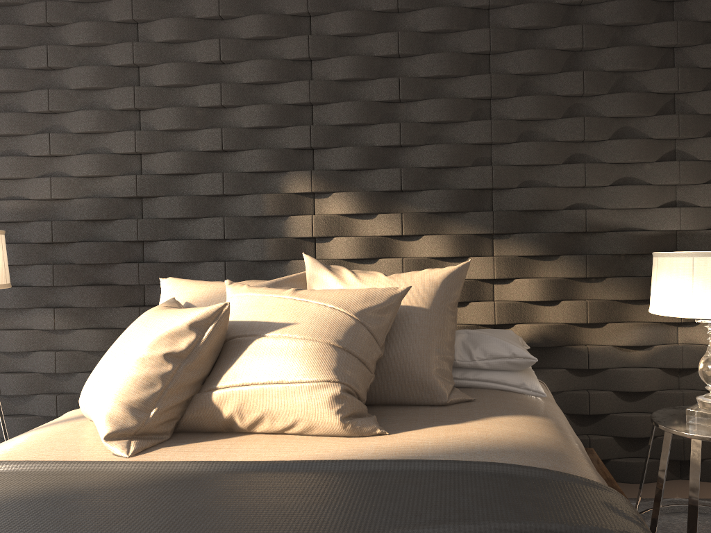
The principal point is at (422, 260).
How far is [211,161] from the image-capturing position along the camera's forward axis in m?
2.77

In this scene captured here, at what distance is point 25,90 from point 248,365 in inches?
79.9

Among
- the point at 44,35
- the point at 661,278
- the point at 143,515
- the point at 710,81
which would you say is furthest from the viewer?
the point at 44,35

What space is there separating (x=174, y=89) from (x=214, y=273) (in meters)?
0.86

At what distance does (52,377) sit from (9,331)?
281 mm

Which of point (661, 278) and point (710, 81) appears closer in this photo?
point (661, 278)

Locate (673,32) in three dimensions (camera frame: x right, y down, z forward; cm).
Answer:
(107, -97, 262)

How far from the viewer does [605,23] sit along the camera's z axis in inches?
104

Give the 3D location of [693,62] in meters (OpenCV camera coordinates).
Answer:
(1.17, -0.85, 2.64)

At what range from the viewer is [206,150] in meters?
2.75

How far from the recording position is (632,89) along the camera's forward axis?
2.66 m

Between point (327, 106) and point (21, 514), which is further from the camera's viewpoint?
point (327, 106)

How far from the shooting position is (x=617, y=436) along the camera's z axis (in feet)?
8.73

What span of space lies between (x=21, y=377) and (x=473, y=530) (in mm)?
2597

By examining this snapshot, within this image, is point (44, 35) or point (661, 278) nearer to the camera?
point (661, 278)

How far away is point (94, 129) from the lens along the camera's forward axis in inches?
109

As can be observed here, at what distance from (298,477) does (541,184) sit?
178cm

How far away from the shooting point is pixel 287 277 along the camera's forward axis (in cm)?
226

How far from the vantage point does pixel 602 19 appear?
265 centimetres

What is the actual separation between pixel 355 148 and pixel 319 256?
511 mm

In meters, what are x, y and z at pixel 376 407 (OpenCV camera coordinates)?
(-0.15, 0.47, 1.97)

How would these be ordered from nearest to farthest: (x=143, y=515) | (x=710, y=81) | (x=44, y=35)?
(x=143, y=515) < (x=710, y=81) < (x=44, y=35)

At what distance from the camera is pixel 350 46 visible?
2729mm
